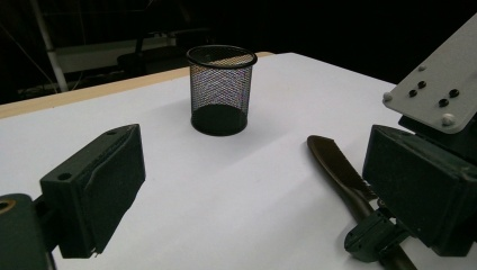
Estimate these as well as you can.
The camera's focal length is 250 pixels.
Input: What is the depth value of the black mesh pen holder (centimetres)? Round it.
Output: 28
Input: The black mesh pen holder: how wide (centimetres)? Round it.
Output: 8
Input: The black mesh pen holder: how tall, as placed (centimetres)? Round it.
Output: 10
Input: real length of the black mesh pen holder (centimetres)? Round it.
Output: 13
